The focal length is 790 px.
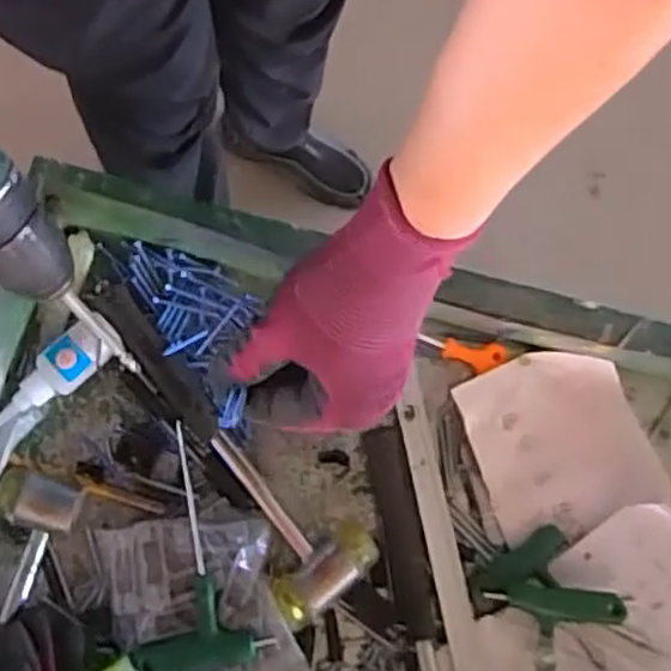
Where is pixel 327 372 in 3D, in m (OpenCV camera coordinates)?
(-0.006, 0.016, 0.409)

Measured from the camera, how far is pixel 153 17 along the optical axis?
591mm

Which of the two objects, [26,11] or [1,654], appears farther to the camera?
[26,11]

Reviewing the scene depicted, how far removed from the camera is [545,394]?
24.31 inches

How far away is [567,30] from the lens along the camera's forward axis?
0.962 feet

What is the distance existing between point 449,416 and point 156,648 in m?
0.252

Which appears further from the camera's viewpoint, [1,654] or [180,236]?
[180,236]

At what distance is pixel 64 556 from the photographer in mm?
558

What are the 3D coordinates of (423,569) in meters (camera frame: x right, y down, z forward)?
(0.056, 0.153, 0.578)

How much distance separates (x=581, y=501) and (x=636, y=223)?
74.6cm

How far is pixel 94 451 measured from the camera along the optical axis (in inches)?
22.51

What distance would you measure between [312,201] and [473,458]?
789 millimetres

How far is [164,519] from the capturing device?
0.560m

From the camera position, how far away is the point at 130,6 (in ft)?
1.817

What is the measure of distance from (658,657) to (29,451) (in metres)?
0.449

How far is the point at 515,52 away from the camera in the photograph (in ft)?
1.010

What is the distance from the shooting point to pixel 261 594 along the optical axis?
54.3cm

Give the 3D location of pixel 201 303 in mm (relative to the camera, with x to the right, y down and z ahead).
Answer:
(-102, -26, 590)

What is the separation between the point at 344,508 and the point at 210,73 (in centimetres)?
44.7

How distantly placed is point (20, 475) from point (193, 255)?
0.625 ft

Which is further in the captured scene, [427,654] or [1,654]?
[427,654]
